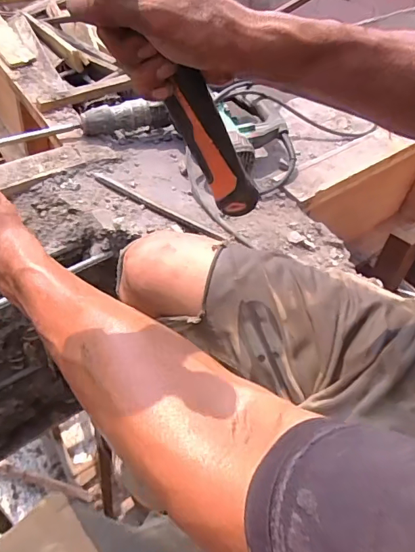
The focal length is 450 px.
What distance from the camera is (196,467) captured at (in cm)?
23.3

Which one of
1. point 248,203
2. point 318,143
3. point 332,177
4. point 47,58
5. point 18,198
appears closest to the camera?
point 248,203

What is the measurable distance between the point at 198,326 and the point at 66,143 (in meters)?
0.48

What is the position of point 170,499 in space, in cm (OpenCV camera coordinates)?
(-2.0, 10.1, 24.0)

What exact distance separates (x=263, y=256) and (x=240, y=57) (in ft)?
0.87

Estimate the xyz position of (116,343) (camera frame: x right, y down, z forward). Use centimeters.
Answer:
(-5.8, 3.8, 28.9)

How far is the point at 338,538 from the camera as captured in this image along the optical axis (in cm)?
18.1

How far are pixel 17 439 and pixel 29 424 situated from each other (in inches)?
1.20

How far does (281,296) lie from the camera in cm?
47.1

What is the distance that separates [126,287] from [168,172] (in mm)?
324

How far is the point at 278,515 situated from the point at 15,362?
0.62m

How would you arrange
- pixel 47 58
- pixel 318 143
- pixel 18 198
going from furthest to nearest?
1. pixel 47 58
2. pixel 318 143
3. pixel 18 198

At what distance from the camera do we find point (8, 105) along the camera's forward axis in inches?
50.59

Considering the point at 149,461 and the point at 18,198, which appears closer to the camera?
the point at 149,461

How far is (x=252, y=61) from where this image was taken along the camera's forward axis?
0.28 meters

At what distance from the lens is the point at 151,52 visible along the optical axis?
0.875 feet

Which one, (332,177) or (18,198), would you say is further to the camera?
(332,177)

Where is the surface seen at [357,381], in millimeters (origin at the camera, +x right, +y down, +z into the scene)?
(128, 84, 440)

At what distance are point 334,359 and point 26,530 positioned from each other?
300 mm

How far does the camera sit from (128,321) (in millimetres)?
307

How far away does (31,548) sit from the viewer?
0.39 metres

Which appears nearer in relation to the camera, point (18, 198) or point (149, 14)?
point (149, 14)

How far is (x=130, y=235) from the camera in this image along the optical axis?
670mm
